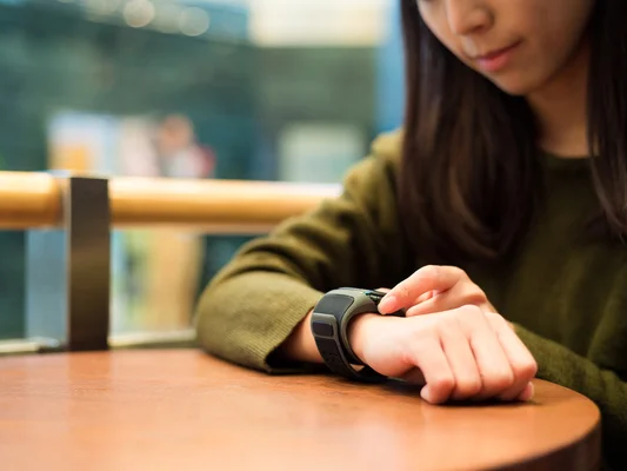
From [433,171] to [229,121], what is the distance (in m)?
3.17

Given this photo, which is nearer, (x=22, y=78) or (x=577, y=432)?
(x=577, y=432)

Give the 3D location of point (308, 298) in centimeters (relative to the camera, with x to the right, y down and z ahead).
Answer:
(0, 6, 86)

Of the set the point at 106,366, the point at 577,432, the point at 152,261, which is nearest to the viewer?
the point at 577,432

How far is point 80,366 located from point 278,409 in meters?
0.31

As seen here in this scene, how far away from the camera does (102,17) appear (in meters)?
3.67

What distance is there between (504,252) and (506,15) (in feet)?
1.02

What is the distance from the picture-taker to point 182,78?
4021 mm

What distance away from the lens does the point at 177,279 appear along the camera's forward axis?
253 cm

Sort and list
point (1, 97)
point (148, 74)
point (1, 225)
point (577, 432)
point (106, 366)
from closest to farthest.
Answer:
point (577, 432), point (106, 366), point (1, 225), point (1, 97), point (148, 74)

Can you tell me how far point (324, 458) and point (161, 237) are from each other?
75.4 inches

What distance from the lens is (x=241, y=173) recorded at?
4.19 m

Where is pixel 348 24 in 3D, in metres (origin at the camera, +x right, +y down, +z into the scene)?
(0.19, -1.15, 4.56)

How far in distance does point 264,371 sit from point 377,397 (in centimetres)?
19

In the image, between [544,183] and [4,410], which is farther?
[544,183]

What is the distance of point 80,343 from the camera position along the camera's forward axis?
1.06 m

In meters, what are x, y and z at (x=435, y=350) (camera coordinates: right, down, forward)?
(0.09, 0.09, 0.65)

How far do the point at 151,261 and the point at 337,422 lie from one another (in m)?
1.88

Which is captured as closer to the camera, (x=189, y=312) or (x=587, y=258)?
(x=587, y=258)

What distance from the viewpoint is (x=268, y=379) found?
78 cm

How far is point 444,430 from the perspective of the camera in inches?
21.6

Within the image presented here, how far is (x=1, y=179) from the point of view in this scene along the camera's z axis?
1.00m

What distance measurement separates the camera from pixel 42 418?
0.58 m
